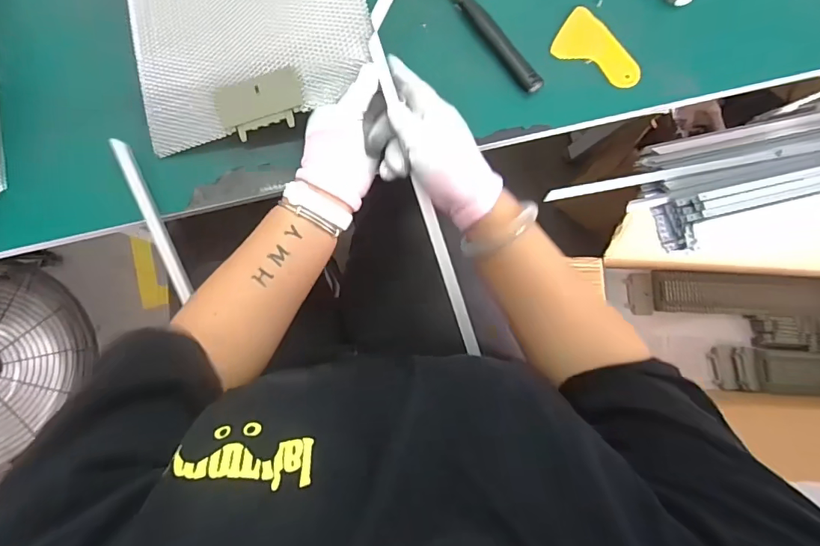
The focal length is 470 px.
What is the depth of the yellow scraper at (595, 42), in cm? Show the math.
Edge pixels: (556, 33), (642, 75)
Real size ≈ 10.9 cm
Size in the image = √((642 − 556)² + (75 − 33)²) = 96 px
Distance = focal length × real size ÷ size in the image = 470 × 10.9 ÷ 96 = 53.4 cm
